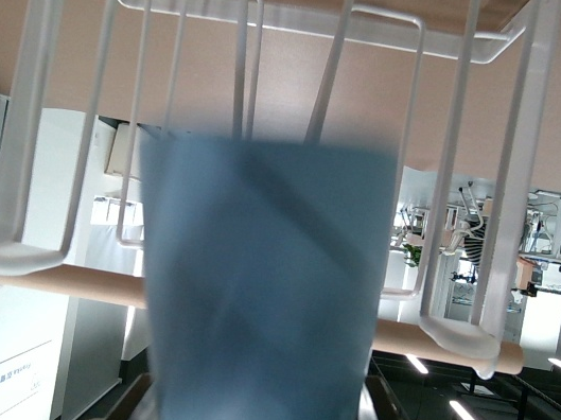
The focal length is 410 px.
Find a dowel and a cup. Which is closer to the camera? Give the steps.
Dowel: at (71, 283), depth ≈ 17.5 cm
Cup: at (263, 302), depth ≈ 9.7 cm
Depths: 9.7 < 17.5
Answer: cup
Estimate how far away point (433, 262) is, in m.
0.152
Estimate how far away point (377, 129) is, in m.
0.432
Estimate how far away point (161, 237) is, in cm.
9.7
